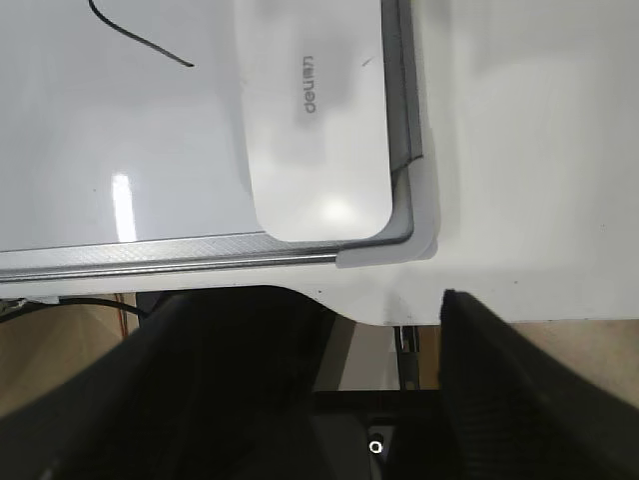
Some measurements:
Input: Depth of point (412, 218) from the viewer in centimetres? Number only.
Output: 22.6
Input: What's the distance from my viewpoint to point (395, 54) in centimetres? Number only.
Output: 22.0
Input: How far off is point (437, 21) from whoever took this picture in centimetres? Number only.
Output: 22.4
Input: Which is nearer in depth, point (382, 223) or point (72, 405)?
Output: point (72, 405)
Input: Straight-line distance, point (382, 223) to point (72, 405) in centimetres? Number only.
Output: 15.0
